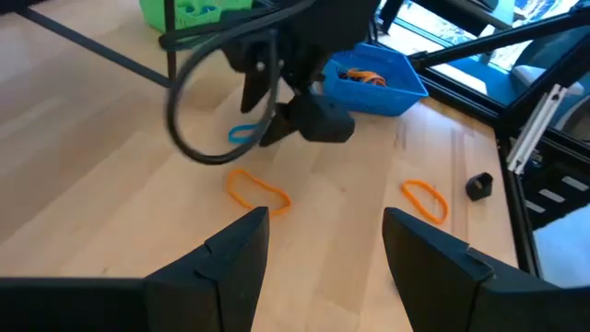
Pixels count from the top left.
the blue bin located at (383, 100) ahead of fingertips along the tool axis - 13.7 inches
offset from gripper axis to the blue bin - right: 4.5 inches and up: 0.0 inches
